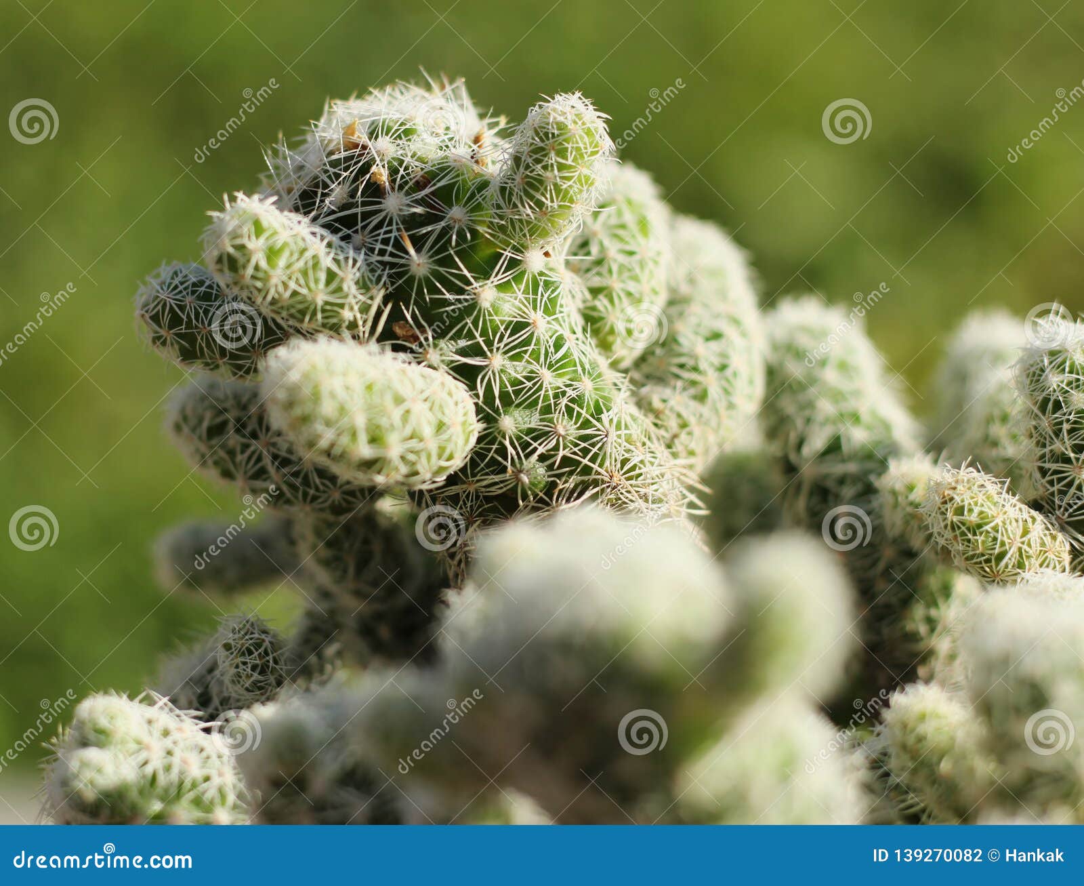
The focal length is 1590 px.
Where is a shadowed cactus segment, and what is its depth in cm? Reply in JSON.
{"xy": [984, 398], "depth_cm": 16.0}
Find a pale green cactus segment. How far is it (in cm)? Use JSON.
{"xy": [704, 346], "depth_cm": 16.0}
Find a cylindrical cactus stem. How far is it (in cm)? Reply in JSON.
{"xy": [838, 437], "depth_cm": 16.3}
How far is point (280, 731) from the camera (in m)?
0.134
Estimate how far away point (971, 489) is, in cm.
13.9
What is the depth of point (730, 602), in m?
0.109
